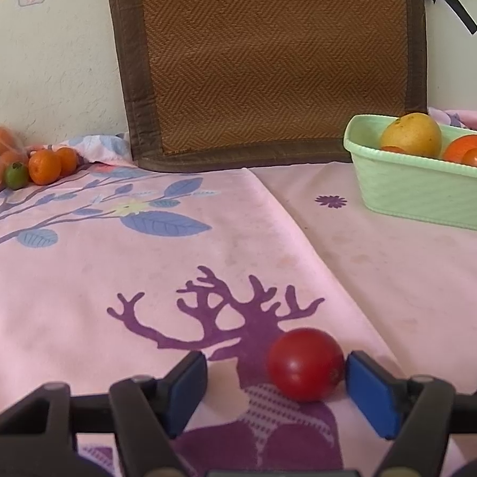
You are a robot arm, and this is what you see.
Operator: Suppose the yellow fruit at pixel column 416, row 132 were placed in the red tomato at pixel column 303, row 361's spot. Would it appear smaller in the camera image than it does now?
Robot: No
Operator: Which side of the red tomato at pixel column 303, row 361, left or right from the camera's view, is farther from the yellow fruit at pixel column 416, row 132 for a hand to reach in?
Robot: Left
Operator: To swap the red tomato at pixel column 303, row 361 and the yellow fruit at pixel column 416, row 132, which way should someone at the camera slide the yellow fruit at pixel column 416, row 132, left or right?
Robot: Left
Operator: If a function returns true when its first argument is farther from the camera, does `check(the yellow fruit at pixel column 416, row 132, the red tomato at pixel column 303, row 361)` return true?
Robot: Yes
